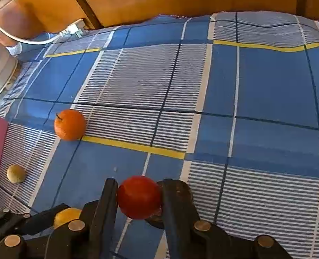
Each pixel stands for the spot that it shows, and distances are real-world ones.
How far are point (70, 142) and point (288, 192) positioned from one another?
0.25 meters

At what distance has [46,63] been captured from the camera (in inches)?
14.52

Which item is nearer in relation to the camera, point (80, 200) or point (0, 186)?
point (80, 200)

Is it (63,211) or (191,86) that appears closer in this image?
(63,211)

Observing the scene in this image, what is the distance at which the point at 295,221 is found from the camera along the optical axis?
0.465ft

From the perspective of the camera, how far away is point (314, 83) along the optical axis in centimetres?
19.0

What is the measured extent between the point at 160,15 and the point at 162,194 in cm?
33.0

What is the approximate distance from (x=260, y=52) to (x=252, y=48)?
1.2cm

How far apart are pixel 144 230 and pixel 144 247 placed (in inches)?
0.62

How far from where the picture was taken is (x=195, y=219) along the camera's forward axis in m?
0.09

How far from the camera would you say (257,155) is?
18.0 centimetres

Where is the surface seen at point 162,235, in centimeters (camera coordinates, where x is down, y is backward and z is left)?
(9.3, -17.1, -0.4)

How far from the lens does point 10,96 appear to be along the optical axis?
36.5 centimetres

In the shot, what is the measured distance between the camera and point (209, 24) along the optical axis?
273 millimetres

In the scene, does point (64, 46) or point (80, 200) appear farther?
point (64, 46)

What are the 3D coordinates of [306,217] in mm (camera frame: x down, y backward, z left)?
(75, -139, -129)

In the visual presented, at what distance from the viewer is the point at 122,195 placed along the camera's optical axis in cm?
10.9
